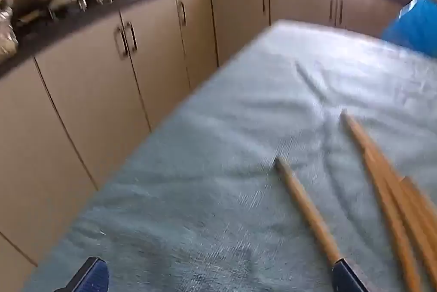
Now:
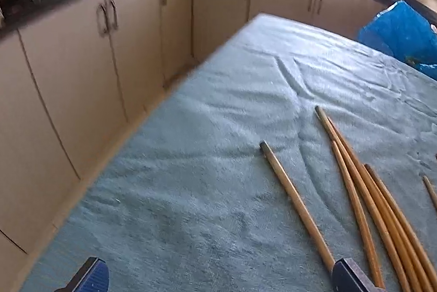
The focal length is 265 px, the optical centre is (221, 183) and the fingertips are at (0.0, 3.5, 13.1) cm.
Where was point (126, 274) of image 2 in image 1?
out of view
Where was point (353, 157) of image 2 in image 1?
[389, 169]
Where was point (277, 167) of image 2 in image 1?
[295, 187]
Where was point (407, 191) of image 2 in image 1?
out of view
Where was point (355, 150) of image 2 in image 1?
[391, 161]
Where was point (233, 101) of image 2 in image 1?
[244, 113]
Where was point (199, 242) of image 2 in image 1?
[190, 287]
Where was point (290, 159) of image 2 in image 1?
[313, 178]
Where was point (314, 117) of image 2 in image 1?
[341, 125]
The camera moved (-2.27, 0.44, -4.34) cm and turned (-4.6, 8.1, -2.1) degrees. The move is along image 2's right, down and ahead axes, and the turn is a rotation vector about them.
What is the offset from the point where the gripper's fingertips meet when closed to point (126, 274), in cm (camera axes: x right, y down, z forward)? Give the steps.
Same point in image 1: out of view, so can't triangulate
Depth ≈ 16.4 cm
Right of the camera ≈ -6.5 cm
Down from the camera ≈ 6.2 cm
Offset = (right, down, depth) - fingertips = (-6.5, 6.2, 16.4) - (0.0, 3.5, 13.1) = (-6.5, 2.7, 3.3) cm
Is that point where the fingertips would close? no
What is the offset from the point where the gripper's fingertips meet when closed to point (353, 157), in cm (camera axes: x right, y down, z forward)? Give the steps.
Same point in image 1: (389, 169)
Lens distortion: too large to triangulate
Depth ≈ 24.4 cm
Right of the camera ≈ 13.4 cm
Down from the camera ≈ -2.6 cm
Offset = (right, down, depth) - fingertips = (13.4, -2.6, 24.4) - (0.0, 3.5, 13.1) = (13.4, -6.1, 11.3) cm
Is that point where the fingertips would close? no
